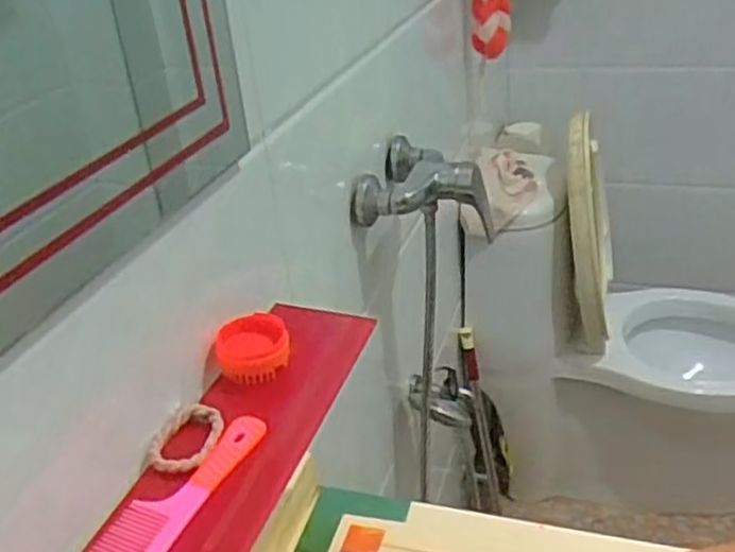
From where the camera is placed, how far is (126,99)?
2.16 meters

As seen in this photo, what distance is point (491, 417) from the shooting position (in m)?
1.63

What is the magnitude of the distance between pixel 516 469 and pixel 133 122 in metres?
1.44

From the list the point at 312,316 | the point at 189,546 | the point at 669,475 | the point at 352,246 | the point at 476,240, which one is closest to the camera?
the point at 189,546

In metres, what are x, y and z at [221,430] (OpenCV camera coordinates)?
(-0.105, 0.111, 0.550)

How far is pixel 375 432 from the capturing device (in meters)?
1.21

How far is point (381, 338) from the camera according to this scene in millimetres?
1185

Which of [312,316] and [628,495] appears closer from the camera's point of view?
[312,316]

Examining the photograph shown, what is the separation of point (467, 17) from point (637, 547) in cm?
102.6

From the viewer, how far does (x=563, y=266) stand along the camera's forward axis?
4.980 feet

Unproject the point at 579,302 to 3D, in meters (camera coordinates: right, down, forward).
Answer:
(0.433, 0.053, 1.561)

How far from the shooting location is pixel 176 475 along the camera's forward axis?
52.2 centimetres

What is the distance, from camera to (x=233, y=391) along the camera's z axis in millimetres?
608

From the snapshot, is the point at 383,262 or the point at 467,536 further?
the point at 383,262

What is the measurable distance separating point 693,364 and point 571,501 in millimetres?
405

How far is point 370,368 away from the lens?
118.5cm

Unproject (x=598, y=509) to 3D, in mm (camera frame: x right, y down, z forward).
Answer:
(513, 518, 1699)

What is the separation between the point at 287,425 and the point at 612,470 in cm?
124.7

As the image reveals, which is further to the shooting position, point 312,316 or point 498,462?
point 498,462

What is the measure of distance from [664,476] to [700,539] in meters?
0.17

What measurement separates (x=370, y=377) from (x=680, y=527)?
91.6 cm

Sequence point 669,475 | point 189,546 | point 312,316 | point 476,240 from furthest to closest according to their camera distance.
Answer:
point 669,475, point 476,240, point 312,316, point 189,546

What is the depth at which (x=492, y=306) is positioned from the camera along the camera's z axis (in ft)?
5.04
